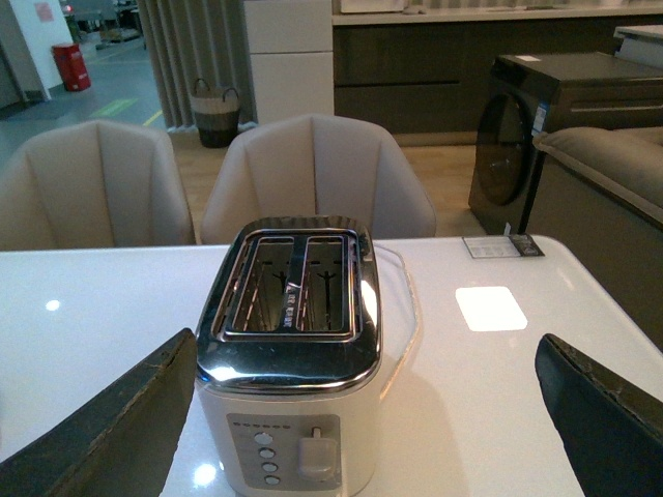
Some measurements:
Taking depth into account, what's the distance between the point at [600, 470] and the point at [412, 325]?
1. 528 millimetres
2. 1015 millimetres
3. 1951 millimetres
1
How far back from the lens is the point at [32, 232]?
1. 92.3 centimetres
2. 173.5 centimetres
1
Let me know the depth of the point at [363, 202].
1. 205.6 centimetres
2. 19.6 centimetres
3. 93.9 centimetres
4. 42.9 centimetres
3
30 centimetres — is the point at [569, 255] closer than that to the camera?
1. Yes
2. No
2
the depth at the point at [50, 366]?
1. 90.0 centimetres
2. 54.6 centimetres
2
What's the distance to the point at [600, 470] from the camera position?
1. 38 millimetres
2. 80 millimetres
2
